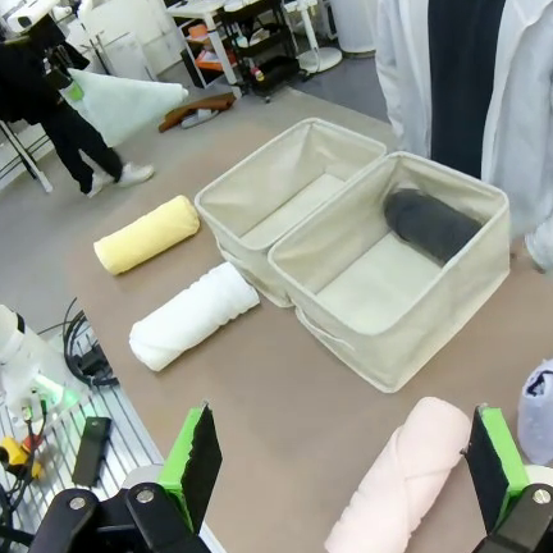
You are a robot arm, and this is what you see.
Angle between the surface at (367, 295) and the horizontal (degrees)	1 deg
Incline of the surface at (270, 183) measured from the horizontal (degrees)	86 deg
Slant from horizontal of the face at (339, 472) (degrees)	0 deg
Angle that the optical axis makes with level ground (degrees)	46 deg
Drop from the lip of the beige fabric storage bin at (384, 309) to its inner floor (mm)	139 mm
